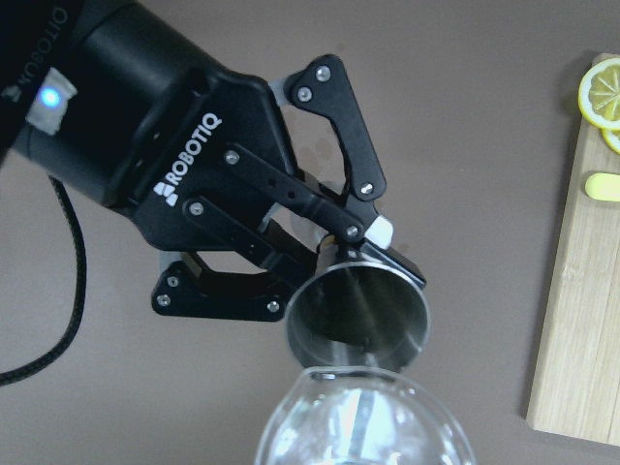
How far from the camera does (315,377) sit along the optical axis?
142mm

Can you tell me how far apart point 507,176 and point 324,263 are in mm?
294

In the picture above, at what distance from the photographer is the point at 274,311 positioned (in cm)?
20.7

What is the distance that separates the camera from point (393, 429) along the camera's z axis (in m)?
0.123

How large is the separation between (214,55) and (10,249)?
11.77 inches

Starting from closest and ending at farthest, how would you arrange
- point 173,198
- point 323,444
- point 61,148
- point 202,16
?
point 323,444, point 61,148, point 173,198, point 202,16

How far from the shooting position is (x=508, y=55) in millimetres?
395

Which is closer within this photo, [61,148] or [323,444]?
[323,444]

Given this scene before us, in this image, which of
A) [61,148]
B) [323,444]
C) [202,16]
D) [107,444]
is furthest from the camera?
[107,444]

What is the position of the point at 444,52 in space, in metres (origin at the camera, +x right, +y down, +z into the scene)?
(0.120, -0.160, 0.403)

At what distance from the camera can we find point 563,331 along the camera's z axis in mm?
387

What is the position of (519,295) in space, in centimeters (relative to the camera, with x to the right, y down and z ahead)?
(18.9, 5.9, 40.6)

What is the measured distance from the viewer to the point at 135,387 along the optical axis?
466mm

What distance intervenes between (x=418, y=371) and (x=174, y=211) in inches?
12.38

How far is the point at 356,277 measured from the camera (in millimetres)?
188

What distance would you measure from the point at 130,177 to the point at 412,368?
33.4 cm

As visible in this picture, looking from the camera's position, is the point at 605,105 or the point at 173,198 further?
the point at 605,105

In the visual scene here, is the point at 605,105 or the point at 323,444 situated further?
the point at 605,105

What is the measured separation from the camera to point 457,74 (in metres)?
0.402

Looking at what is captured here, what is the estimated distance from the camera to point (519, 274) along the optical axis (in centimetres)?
40.5

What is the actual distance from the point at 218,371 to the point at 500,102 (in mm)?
370

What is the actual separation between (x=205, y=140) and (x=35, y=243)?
38.4cm

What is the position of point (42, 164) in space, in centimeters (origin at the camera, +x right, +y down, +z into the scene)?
(-10.4, -2.6, 17.3)
